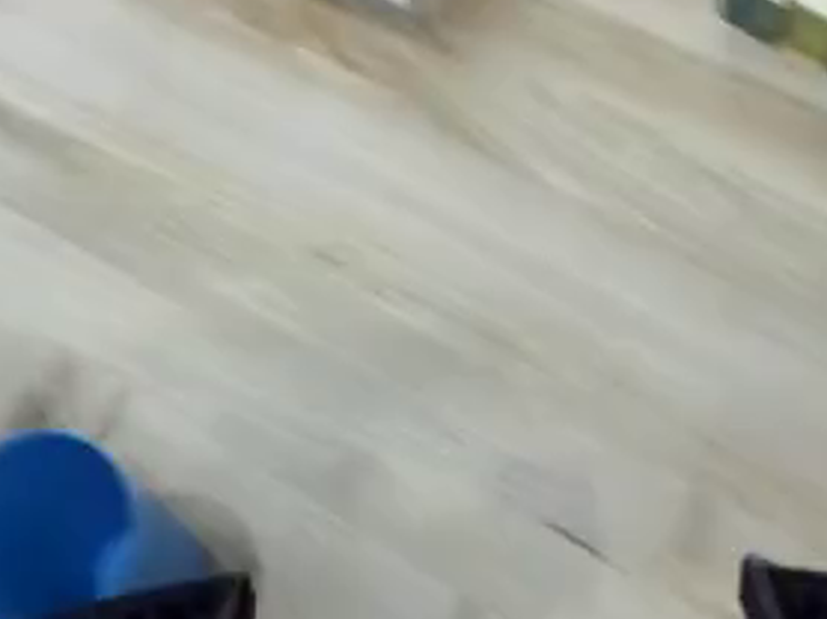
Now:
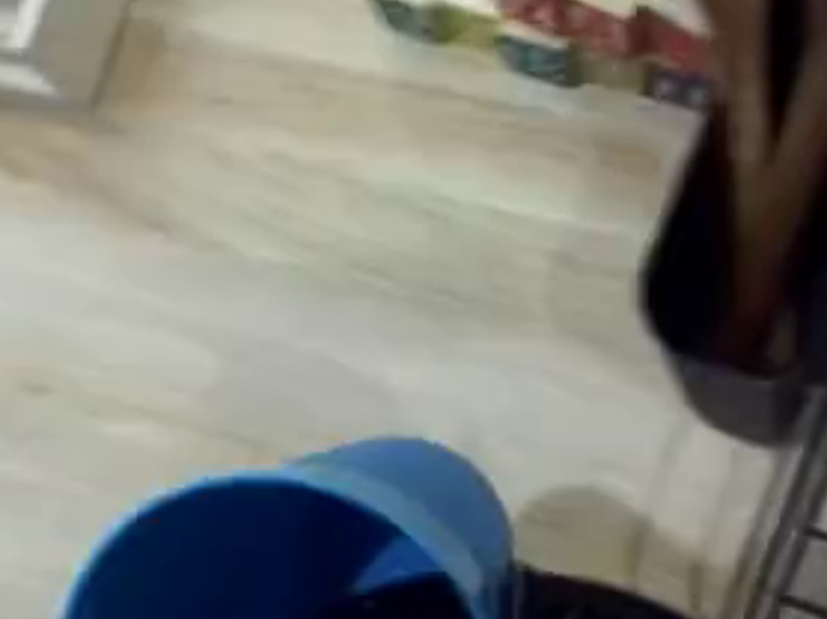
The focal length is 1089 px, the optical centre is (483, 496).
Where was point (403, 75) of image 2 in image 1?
[734, 65]
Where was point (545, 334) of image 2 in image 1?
[824, 320]
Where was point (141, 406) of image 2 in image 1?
[422, 296]
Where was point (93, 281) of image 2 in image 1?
[402, 176]
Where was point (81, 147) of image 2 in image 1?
[418, 57]
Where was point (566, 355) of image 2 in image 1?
out of view
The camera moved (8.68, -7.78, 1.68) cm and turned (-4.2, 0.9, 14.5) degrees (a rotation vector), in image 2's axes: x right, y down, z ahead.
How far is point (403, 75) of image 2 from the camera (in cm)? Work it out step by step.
Match in image 1: (734, 65)
Lens distortion: small
Corrected for the turn = (734, 65) rotated by (4.2, -0.9, -14.5) degrees = (595, -77)
Disparity in x = 595 - 403 = 192 px
Pixels from centre = 595 - 483 = 112 px
Depth = (focal length * move right - pixels from centre * move ahead) / disparity = (1089 * 8.68 - 112 * 1.68) / 192 = (9452.52 - 188.16) / 192 = 9264.36 / 192 = 48.3 cm
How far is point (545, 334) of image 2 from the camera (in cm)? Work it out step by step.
Match in image 1: (824, 320)
Lens distortion: small
Corrected for the turn = (824, 320) rotated by (4.2, -0.9, -14.5) degrees = (746, 160)
Disparity in x = 746 - 545 = 201 px
Pixels from centre = 746 - 483 = 263 px
Depth = (focal length * move right - pixels from centre * move ahead) / disparity = (1089 * 8.68 - 263 * 1.68) / 201 = (9452.52 - 441.84) / 201 = 9010.68 / 201 = 44.8 cm
